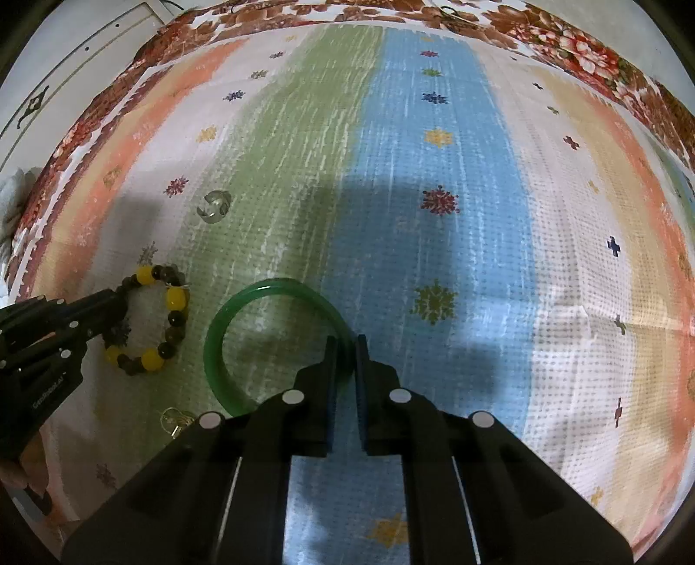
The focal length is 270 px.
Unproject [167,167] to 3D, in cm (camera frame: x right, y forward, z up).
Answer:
(-15.7, 17.8, 9.9)

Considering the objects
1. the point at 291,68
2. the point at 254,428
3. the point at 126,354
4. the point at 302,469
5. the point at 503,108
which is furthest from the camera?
the point at 291,68

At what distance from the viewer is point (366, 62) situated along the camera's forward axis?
21.2cm

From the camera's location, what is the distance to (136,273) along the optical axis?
0.14 metres

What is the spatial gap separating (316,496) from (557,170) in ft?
0.86

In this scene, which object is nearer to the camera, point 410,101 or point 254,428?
point 254,428

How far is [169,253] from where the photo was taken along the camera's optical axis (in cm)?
14.7

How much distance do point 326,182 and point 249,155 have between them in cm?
6.9

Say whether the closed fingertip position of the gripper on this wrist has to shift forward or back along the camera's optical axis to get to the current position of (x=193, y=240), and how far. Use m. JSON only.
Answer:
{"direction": "forward", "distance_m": 0.019}

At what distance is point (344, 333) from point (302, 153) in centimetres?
12.3

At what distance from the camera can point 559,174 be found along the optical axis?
14.5 cm

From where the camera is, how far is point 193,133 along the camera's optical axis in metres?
0.19

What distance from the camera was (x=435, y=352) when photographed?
115 millimetres

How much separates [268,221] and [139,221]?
0.396 feet

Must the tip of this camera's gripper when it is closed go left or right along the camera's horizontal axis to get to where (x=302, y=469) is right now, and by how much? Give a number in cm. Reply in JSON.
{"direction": "left", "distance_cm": 2.2}

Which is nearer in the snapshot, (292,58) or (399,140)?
(399,140)

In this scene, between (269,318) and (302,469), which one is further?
(269,318)

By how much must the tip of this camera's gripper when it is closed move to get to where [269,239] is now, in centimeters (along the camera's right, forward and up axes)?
(-4.4, 1.4, 6.0)

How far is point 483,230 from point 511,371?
0.252ft

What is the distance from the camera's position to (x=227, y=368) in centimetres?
12.0

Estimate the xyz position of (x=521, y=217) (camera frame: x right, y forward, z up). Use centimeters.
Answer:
(10.6, 13.5, 3.9)

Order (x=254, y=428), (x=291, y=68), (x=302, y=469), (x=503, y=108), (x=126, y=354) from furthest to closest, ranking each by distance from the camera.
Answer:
(x=291, y=68), (x=503, y=108), (x=126, y=354), (x=302, y=469), (x=254, y=428)

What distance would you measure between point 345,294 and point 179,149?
204mm

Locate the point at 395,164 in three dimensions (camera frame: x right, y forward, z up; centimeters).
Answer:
(3.0, 15.5, 7.4)

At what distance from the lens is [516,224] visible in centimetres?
13.3

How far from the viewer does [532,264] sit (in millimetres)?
124

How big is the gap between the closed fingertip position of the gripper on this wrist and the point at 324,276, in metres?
0.04
